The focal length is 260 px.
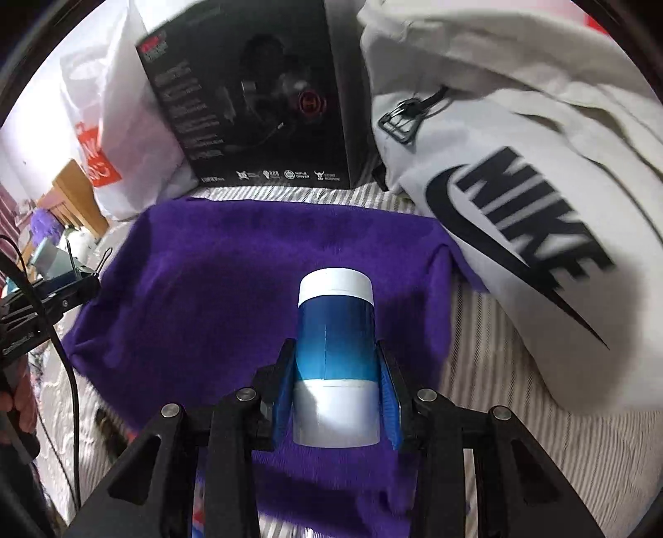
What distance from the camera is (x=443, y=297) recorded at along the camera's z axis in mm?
141

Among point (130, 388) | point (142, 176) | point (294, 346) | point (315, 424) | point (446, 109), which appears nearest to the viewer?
point (315, 424)

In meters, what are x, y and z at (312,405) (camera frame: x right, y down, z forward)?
(-0.009, 0.045, 0.084)

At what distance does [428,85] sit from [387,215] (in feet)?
0.34

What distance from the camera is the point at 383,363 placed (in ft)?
0.31

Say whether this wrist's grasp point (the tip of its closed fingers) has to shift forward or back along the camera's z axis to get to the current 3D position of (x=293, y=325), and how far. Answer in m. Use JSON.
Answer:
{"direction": "forward", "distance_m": 0.048}

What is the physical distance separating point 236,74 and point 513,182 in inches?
8.97

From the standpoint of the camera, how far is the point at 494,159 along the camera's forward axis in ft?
0.34

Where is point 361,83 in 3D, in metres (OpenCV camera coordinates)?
(0.021, -0.169, 0.168)

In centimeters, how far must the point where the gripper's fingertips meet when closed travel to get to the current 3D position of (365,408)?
4.7

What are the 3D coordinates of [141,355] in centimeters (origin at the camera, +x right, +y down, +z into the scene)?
(-17.9, 6.8, 17.5)

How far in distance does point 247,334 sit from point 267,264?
0.06 m

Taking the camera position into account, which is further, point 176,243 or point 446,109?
point 176,243

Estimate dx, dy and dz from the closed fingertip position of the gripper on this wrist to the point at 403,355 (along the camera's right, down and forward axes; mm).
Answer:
(41, 11, 24)

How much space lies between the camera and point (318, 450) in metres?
0.13

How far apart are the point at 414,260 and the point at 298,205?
0.327 ft

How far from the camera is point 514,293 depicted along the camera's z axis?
12.1 cm

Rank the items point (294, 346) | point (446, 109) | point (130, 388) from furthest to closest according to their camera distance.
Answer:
point (130, 388) > point (446, 109) > point (294, 346)

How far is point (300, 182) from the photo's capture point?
260 mm

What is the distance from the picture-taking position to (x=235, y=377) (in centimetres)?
16.0

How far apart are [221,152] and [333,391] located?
275mm

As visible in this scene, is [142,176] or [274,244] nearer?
[274,244]

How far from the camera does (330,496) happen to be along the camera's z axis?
0.363 feet

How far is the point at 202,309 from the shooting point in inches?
7.61

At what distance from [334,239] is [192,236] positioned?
0.16 metres

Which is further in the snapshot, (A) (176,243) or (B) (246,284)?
(A) (176,243)

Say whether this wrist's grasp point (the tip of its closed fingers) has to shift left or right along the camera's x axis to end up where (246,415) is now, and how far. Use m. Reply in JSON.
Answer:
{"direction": "left", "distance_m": 0.028}
